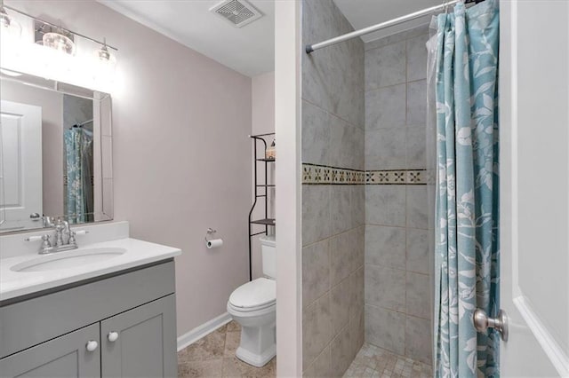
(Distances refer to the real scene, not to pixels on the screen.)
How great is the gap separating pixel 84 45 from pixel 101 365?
1.69 meters

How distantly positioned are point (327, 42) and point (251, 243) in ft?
6.61

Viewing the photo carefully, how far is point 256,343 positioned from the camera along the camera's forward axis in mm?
1906

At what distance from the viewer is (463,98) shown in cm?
85

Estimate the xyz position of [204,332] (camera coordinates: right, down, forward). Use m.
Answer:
(-0.67, 1.20, 2.25)

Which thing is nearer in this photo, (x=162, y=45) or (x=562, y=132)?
(x=562, y=132)

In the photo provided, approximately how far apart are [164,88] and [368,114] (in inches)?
61.0

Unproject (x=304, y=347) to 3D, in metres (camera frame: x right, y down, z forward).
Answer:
(0.10, 0.81, 1.37)

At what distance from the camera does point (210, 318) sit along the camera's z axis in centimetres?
232

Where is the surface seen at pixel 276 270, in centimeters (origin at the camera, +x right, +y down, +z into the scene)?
(-4, 42, 139)

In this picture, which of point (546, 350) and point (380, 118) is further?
point (380, 118)

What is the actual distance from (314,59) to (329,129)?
1.28ft

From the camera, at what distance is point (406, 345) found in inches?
77.4

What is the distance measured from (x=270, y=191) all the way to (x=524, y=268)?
2284 millimetres

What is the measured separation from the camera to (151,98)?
6.25ft

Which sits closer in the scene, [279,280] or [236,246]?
[279,280]

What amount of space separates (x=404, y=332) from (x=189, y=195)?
1939 millimetres

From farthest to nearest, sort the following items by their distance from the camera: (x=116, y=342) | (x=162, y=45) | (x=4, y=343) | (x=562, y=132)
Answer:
(x=162, y=45) > (x=116, y=342) > (x=4, y=343) > (x=562, y=132)

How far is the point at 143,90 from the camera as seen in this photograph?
186 centimetres

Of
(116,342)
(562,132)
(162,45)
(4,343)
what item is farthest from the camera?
(162,45)

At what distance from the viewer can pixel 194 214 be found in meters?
2.21

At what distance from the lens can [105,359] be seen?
113 cm

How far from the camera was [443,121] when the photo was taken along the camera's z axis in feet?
3.02
